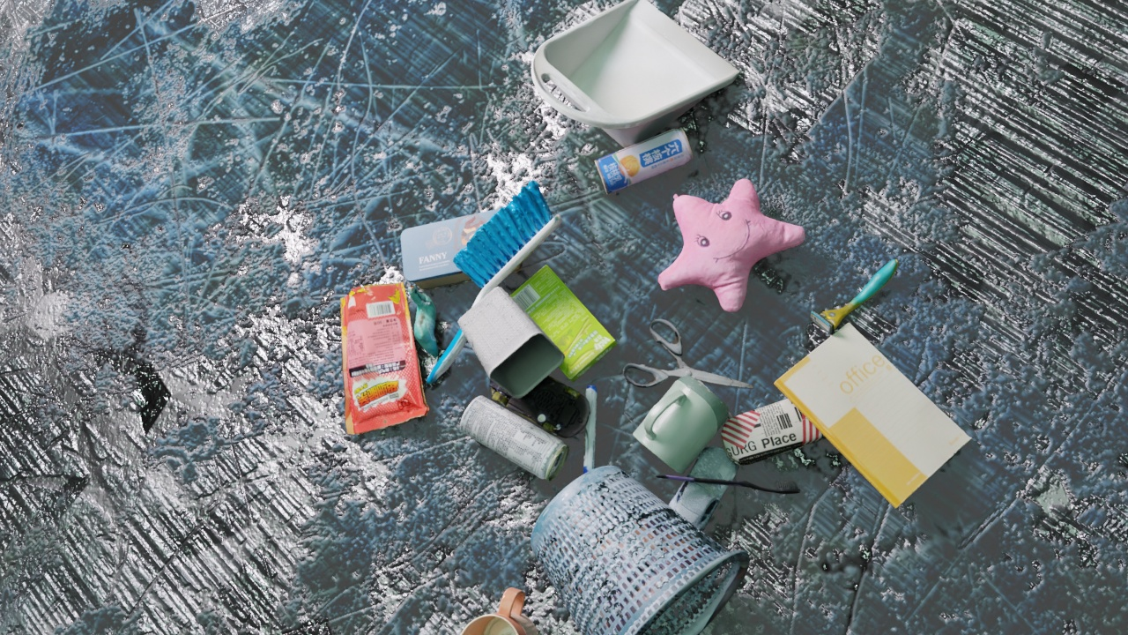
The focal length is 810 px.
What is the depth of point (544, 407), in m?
1.094
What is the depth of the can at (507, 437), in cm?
110.1
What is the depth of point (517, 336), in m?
1.044
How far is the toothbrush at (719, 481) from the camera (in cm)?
102.4
